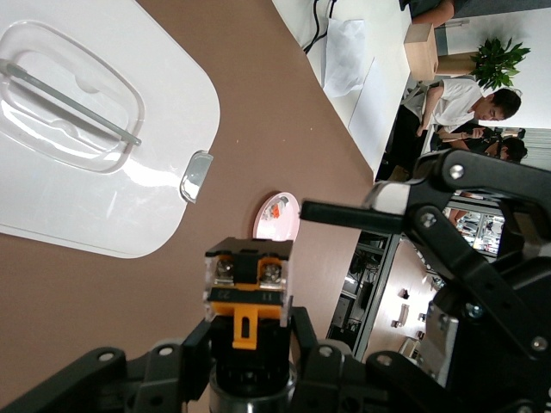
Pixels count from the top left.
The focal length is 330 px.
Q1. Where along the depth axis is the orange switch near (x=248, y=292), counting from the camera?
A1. 4.9 inches.

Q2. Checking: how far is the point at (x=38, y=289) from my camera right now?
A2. 16.9 inches.

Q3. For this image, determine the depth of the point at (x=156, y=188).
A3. 14.5 inches.

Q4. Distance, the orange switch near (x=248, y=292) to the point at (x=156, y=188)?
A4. 10.9 inches.

